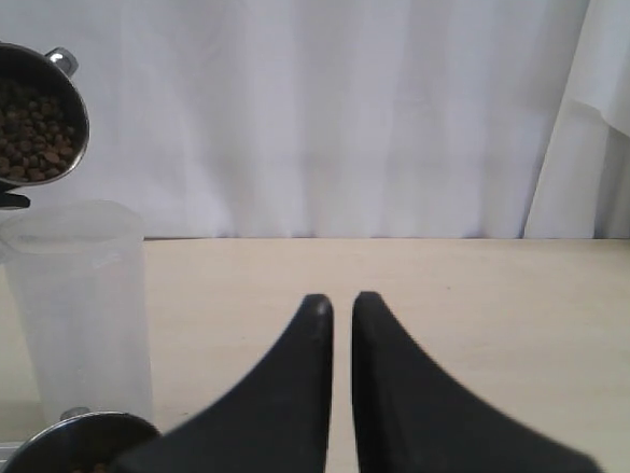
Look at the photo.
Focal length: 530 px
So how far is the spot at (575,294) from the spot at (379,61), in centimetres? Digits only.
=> 35.7
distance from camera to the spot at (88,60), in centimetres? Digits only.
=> 62.1
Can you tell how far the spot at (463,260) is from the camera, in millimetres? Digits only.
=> 687
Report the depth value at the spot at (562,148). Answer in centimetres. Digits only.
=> 68.6
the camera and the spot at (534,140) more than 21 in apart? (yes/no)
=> yes
